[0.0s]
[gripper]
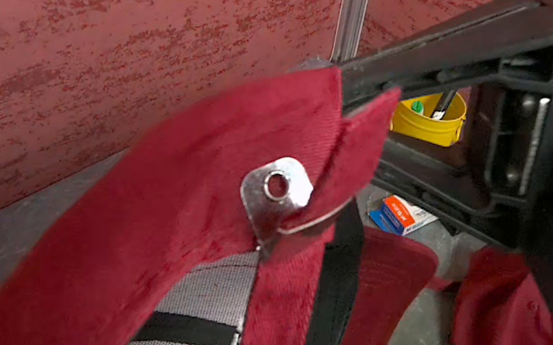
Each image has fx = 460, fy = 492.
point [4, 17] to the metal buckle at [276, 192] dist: 414 millimetres
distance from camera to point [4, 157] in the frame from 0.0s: 518 millimetres
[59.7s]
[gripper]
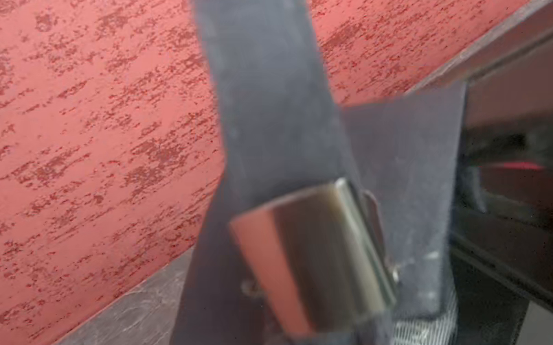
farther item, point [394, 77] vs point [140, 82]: Point [394, 77]
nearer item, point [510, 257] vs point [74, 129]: Point [510, 257]
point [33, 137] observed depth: 483 millimetres
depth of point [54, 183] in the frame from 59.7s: 514 millimetres
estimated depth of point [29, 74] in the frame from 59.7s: 450 millimetres
